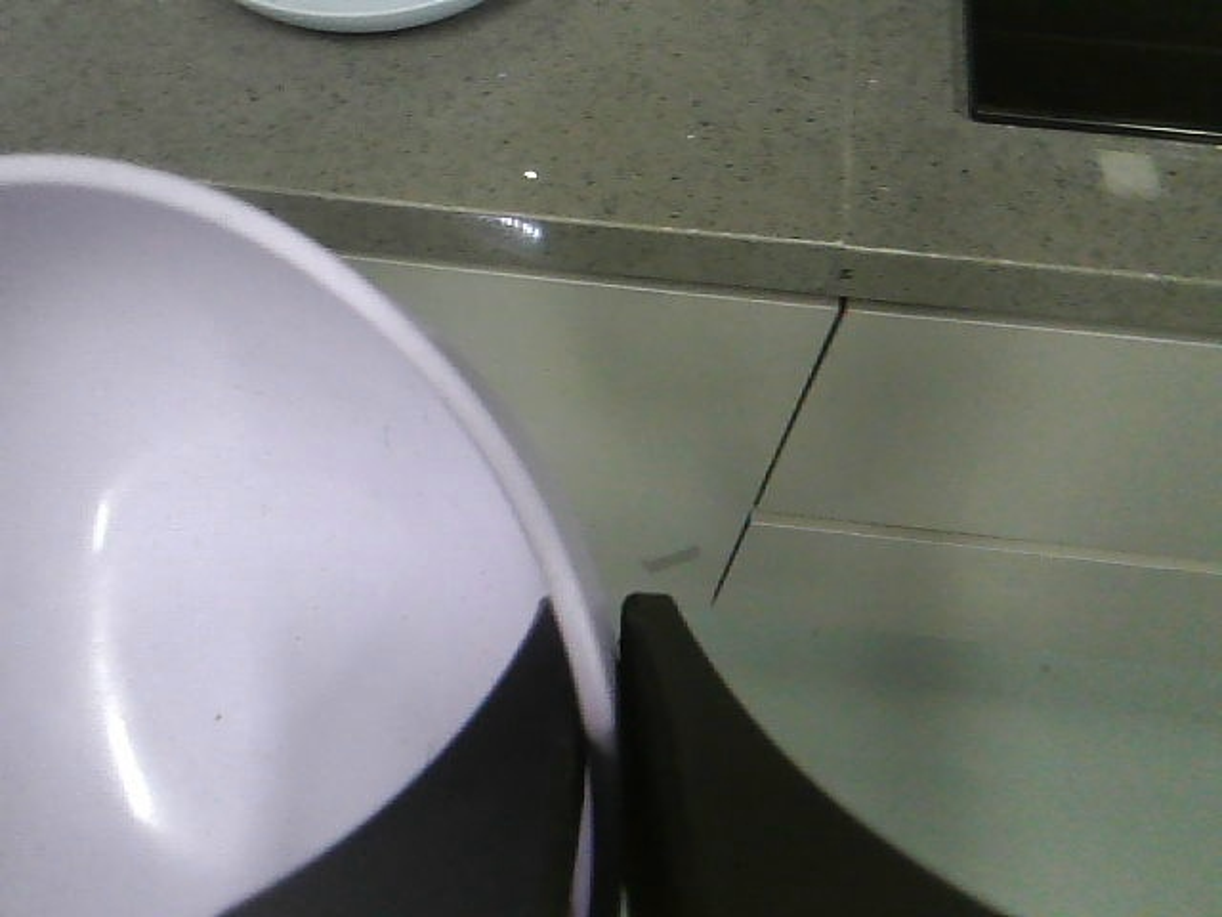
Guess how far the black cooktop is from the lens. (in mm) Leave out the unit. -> 508
